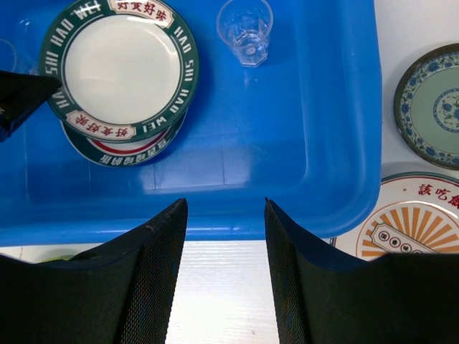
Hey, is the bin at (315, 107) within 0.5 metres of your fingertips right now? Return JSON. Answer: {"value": true}
